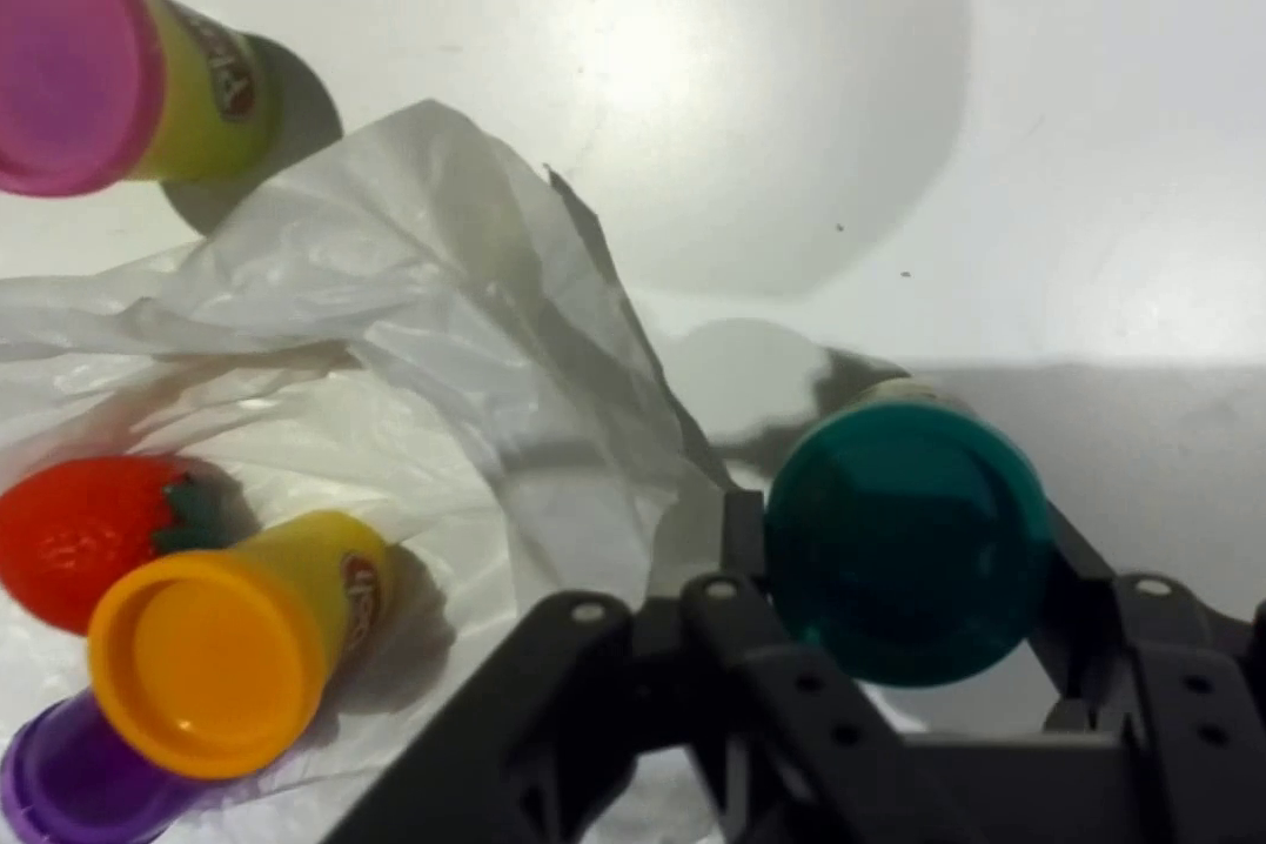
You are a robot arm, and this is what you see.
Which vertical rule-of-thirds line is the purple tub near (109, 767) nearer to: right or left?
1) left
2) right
1)
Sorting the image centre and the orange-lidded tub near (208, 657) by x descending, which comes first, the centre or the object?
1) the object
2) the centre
2)
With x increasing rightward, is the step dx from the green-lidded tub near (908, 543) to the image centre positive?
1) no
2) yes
1)
